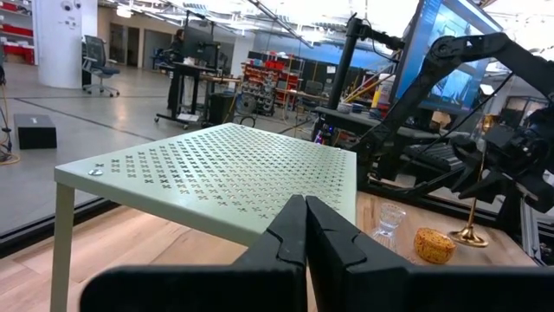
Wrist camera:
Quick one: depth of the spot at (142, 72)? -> approx. 4.87 metres
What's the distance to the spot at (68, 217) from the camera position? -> approx. 0.23 metres
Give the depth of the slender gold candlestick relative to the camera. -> approx. 0.60 metres
